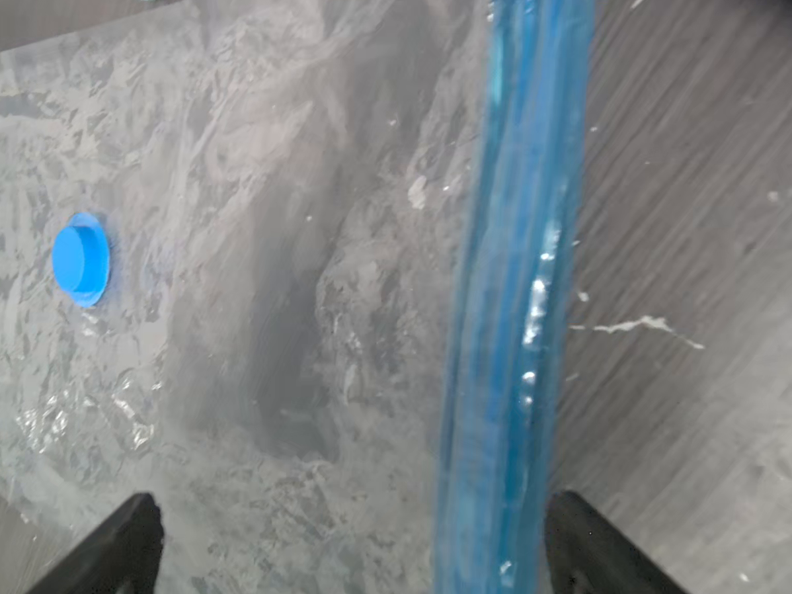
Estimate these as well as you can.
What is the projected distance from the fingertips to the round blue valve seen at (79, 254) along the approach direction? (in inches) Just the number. 6.5
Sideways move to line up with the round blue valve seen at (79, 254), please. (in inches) left: 5.9
